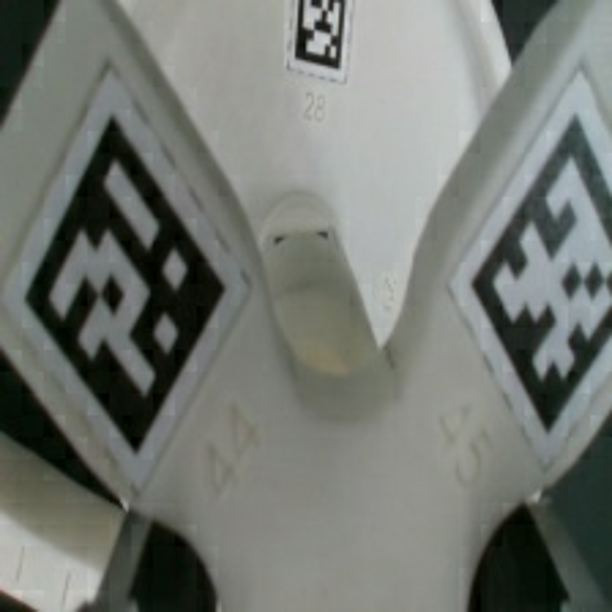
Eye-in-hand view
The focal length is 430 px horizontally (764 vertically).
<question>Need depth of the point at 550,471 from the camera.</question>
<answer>Approx. 6.9 centimeters</answer>
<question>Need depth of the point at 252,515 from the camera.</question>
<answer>Approx. 7.0 centimeters</answer>
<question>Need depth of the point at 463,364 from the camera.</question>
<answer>Approx. 6.5 centimeters</answer>
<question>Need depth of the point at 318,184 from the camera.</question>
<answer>Approx. 19.7 centimeters</answer>
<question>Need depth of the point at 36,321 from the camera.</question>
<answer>Approx. 6.0 centimeters</answer>
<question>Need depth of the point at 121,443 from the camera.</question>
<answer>Approx. 6.5 centimeters</answer>
